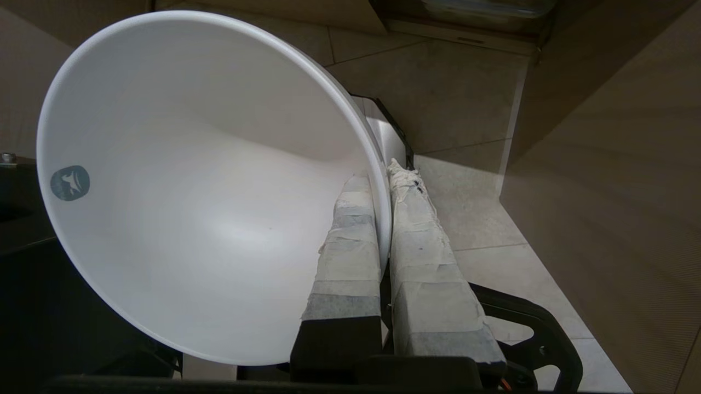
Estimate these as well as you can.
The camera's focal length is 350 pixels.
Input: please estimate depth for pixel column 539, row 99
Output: approx. 77.9 cm
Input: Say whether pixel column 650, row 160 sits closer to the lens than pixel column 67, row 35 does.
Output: yes
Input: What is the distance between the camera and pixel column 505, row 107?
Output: approx. 102.9 cm
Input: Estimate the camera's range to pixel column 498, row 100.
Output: approx. 103.0 cm
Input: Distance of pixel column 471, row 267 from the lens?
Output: approx. 116.0 cm
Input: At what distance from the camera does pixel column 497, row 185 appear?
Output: approx. 108.0 cm
